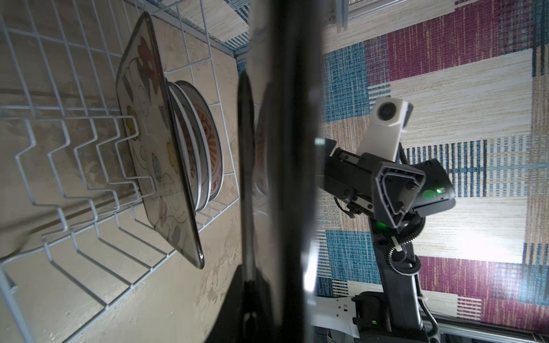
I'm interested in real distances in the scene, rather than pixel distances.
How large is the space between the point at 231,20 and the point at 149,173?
0.498 meters

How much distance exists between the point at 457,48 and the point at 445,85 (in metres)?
0.092

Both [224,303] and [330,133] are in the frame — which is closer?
[224,303]

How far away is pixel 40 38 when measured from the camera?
0.792ft

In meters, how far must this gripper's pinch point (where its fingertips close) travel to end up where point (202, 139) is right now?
0.176

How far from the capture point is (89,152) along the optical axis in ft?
0.929

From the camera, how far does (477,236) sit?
0.601m

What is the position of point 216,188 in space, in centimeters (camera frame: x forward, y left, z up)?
(27.5, 7.0, -2.9)

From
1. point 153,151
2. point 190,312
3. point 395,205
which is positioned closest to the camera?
point 395,205

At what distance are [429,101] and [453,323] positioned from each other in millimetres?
735

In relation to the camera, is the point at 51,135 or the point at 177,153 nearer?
the point at 177,153

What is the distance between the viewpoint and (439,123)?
577mm

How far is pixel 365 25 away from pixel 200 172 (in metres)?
0.680

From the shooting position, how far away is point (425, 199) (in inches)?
11.05

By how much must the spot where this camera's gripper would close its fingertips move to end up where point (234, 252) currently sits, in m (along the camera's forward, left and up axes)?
(0.507, 0.098, -0.202)

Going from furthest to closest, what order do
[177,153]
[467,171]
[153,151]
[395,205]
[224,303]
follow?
[467,171], [153,151], [395,205], [177,153], [224,303]

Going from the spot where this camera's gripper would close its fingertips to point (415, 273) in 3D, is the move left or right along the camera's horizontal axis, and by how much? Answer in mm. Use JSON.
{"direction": "right", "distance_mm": 252}

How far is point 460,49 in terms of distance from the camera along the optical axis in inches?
20.78

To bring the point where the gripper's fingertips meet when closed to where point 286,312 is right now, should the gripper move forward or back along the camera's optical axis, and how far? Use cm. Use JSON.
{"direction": "back", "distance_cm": 3.6}

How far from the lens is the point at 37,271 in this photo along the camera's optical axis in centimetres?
22.7

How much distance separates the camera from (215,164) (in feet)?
0.843

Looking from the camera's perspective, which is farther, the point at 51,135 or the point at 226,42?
the point at 226,42

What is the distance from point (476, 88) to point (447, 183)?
0.474 m

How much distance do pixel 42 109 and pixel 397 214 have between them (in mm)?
436

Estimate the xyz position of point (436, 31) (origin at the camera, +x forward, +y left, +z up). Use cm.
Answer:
(53.9, -48.2, 35.5)

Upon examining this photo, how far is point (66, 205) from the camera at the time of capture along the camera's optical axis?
255 mm

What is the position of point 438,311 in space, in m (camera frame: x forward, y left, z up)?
(0.696, -0.628, -0.492)
